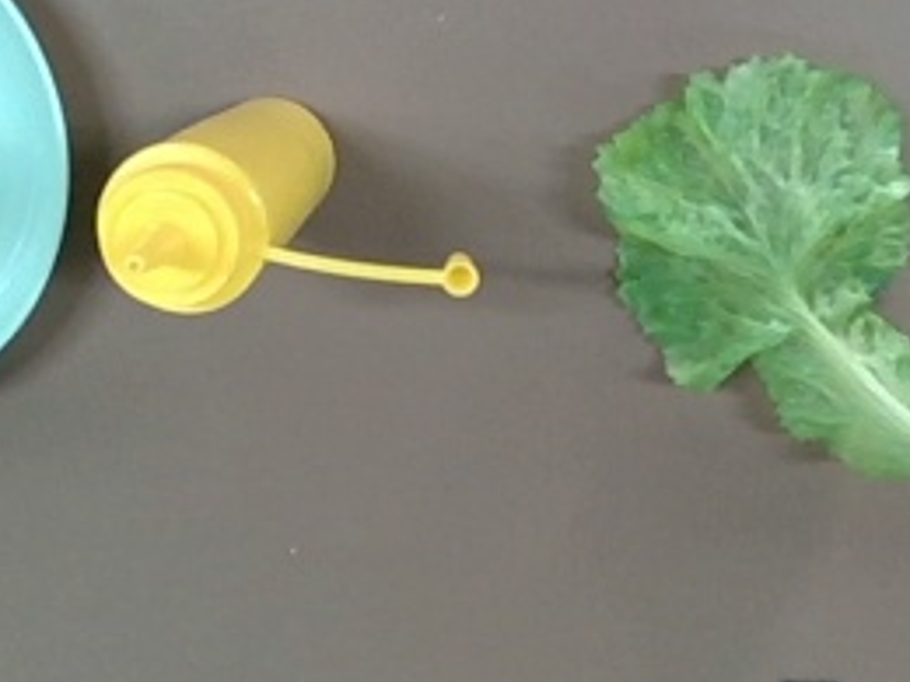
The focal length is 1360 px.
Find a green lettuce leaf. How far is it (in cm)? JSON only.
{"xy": [757, 194], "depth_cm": 48.4}
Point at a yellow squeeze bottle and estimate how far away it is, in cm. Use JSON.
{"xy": [204, 211], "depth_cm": 36.0}
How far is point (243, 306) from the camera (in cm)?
52.1
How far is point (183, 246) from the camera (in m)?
0.36
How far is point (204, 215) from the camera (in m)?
0.36
